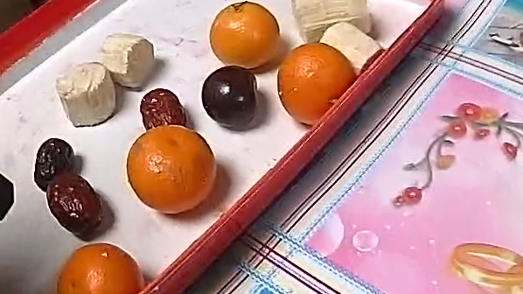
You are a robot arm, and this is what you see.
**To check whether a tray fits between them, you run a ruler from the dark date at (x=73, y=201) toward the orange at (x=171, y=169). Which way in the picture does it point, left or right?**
right

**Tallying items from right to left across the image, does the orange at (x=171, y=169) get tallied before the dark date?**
yes

